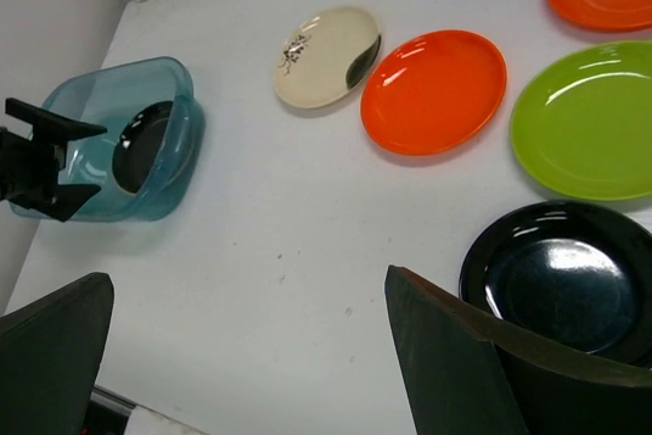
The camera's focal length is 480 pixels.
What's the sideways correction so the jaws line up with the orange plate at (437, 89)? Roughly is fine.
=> right: 19 centimeters
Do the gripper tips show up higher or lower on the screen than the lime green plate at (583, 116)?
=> lower
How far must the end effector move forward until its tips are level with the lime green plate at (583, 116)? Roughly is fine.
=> 25 centimeters
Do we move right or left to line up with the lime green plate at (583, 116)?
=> right
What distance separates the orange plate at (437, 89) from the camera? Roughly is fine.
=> 51 centimeters
